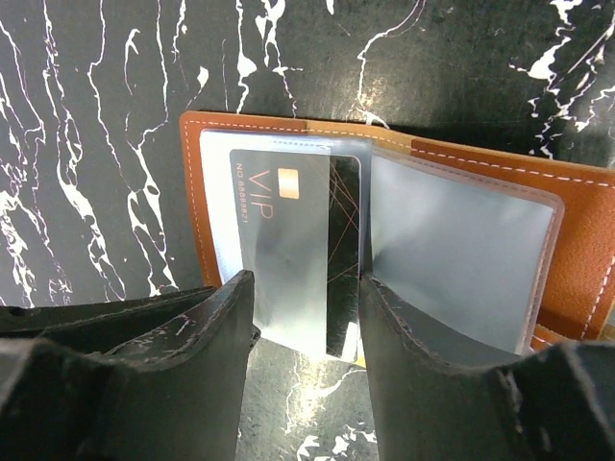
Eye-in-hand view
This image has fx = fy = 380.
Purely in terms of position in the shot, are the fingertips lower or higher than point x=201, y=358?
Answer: higher
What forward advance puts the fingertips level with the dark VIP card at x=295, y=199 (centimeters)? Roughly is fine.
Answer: 2 centimeters
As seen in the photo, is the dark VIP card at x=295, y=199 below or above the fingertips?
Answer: above
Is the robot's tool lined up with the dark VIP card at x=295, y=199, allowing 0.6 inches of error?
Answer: no
